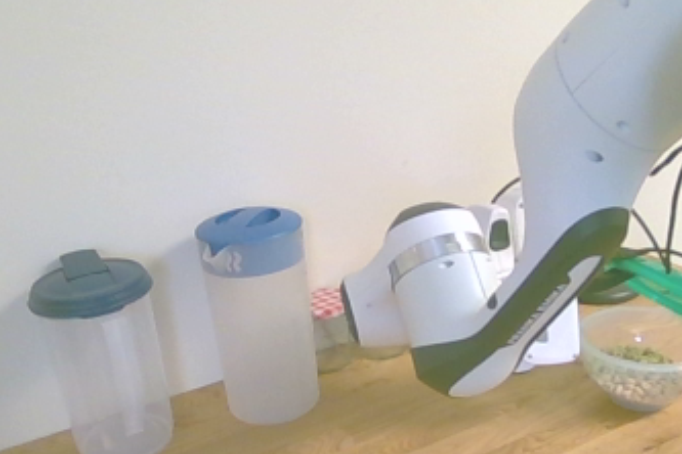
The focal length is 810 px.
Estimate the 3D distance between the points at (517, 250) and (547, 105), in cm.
30.9
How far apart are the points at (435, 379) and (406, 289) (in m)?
0.086
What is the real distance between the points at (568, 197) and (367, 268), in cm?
27.1
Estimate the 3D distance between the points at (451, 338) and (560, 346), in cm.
24.2
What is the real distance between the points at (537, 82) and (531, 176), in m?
0.065
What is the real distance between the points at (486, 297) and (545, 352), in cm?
21.1
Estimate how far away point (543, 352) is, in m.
0.882
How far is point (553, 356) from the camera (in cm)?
88.8
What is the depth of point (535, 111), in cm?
54.8
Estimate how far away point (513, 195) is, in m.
0.841
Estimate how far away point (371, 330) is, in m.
0.789
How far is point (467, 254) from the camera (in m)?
0.715
